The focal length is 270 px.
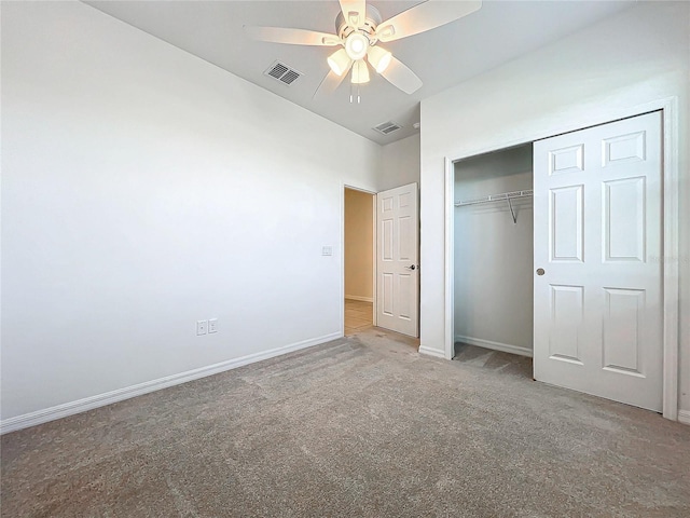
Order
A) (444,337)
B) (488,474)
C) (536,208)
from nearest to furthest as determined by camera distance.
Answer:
(488,474) → (536,208) → (444,337)

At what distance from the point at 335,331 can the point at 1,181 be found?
10.2ft

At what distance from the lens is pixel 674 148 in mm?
1782

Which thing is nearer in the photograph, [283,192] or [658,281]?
[658,281]

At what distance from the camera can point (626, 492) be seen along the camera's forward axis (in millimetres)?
1245

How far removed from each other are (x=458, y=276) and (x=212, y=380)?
304 centimetres

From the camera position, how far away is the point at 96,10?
1955 millimetres

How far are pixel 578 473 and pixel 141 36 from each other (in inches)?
158

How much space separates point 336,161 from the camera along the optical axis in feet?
12.0

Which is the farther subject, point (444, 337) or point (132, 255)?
point (444, 337)

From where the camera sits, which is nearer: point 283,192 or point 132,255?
point 132,255

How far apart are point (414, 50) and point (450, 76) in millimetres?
555

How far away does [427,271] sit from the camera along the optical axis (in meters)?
3.03

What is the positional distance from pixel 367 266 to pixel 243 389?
4941 mm

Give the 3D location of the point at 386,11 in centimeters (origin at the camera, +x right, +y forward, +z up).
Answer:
(30, 195, 177)

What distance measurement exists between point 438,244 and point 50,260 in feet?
10.4

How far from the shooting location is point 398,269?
396cm

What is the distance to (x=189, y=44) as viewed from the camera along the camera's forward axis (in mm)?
2281

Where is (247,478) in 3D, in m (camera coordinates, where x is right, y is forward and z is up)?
(-0.48, 1.33, -1.07)

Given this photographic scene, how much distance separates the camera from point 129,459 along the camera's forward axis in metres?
1.47

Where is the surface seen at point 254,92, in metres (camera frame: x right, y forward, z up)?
(-0.93, 2.81, 1.72)

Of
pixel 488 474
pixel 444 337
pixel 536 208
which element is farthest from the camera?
pixel 444 337

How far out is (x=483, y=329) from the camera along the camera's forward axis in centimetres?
337
